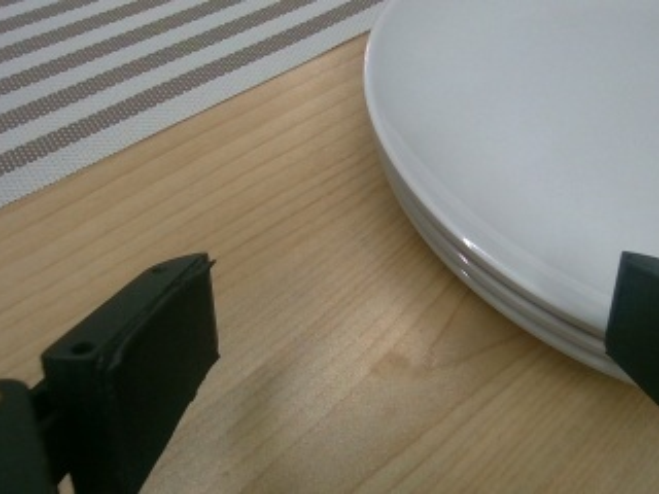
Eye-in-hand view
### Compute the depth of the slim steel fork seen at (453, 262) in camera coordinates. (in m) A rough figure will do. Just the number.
slim steel fork not found

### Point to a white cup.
white cup not found

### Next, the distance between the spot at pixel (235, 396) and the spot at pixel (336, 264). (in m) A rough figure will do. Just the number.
0.05

